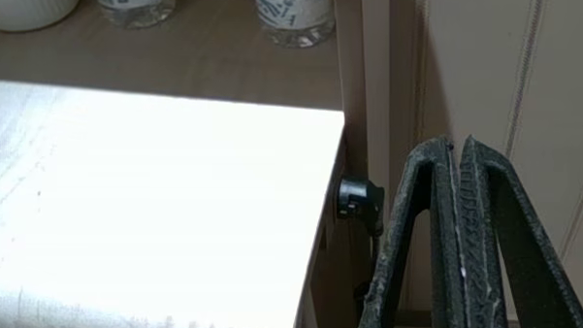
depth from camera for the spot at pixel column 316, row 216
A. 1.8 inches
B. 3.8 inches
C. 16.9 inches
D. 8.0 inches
C
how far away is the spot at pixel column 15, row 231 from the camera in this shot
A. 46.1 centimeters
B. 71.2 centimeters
A
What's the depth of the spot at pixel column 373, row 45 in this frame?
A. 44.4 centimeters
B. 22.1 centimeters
A
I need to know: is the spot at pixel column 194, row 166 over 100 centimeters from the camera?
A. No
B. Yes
A
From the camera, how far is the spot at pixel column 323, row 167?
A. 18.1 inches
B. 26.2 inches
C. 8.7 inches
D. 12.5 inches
A
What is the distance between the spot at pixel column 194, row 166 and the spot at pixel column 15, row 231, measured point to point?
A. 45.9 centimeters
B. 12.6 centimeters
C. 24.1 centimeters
B
